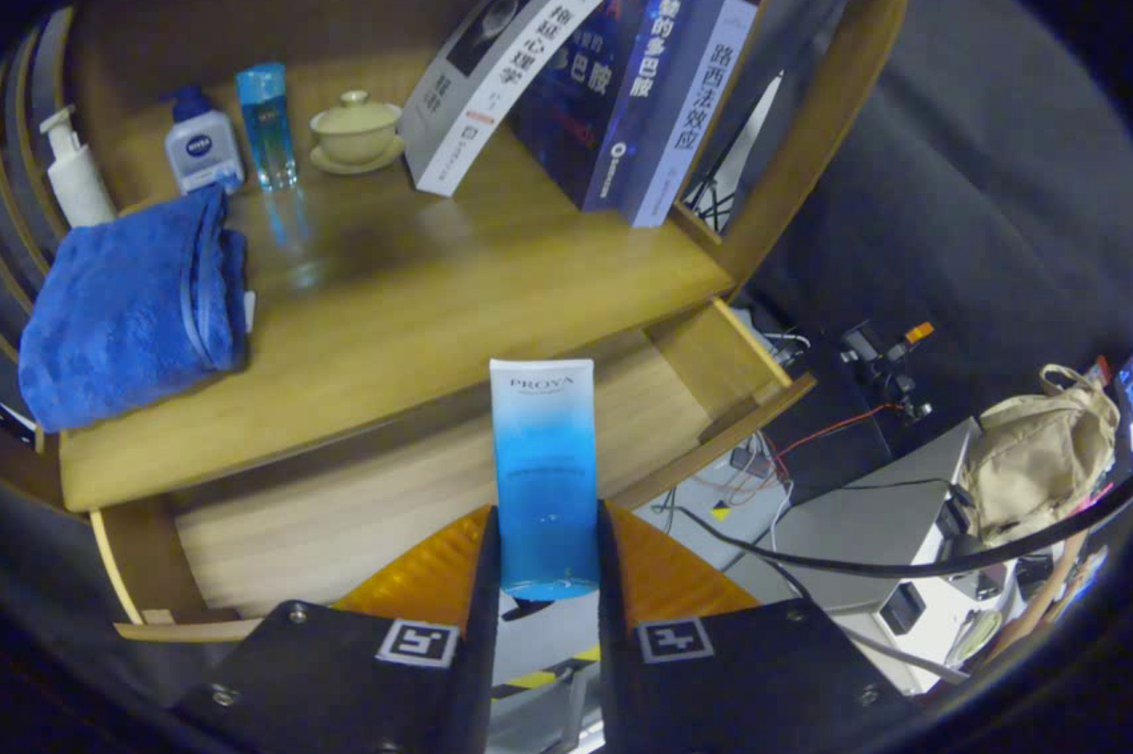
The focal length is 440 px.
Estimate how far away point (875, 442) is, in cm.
77.6
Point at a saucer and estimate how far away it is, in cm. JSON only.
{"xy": [325, 163], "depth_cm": 32.4}
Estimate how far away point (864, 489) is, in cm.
74.8
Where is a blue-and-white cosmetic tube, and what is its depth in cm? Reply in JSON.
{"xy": [539, 389], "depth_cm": 16.4}
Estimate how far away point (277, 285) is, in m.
0.257
